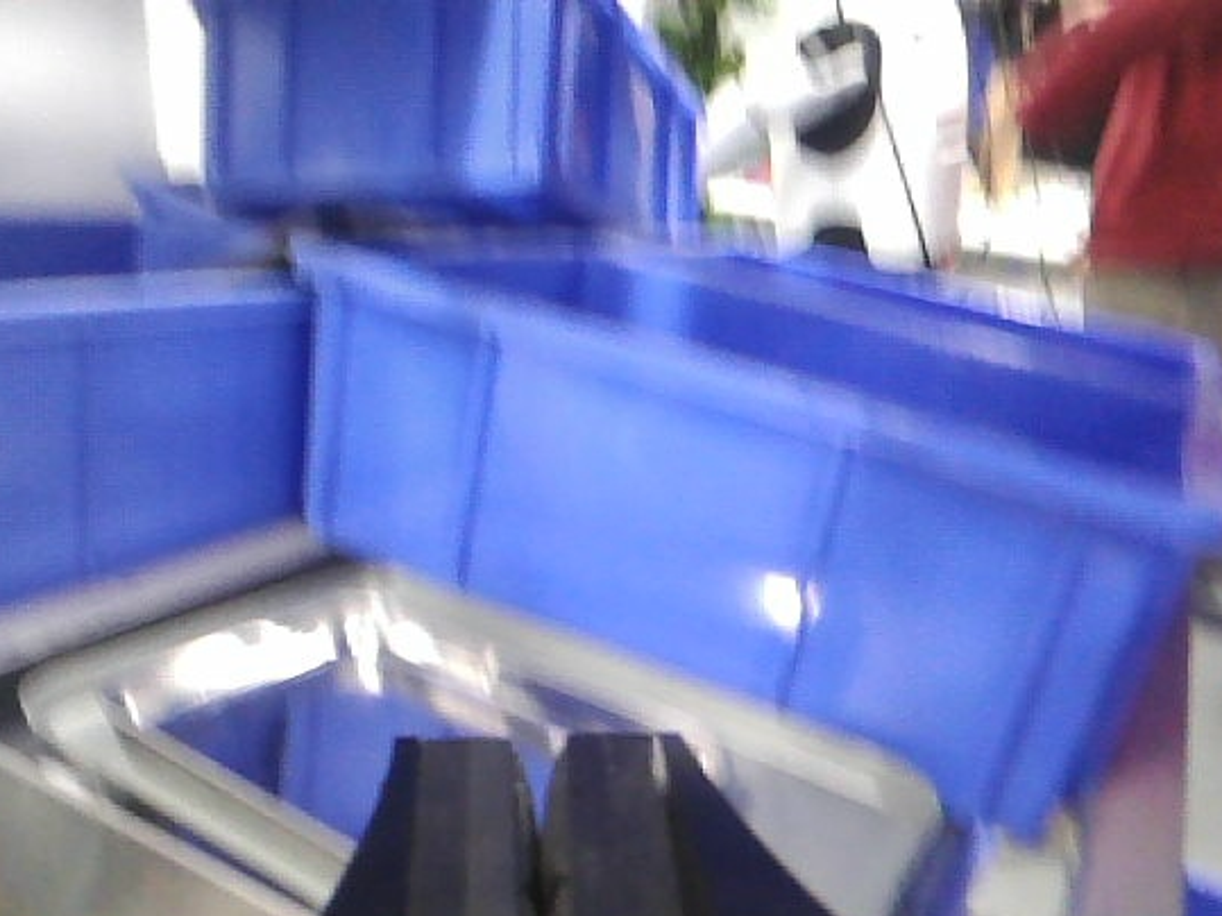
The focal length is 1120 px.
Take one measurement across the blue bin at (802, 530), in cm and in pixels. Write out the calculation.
Physical size ≈ 43.5 cm
Edge pixels: (314, 439), (1176, 600)
Size in the image = √((1176 - 314)² + (600 - 439)²) = 877 px
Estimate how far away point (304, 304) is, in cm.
66.0
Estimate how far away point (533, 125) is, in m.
0.792
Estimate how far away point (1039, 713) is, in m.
0.489
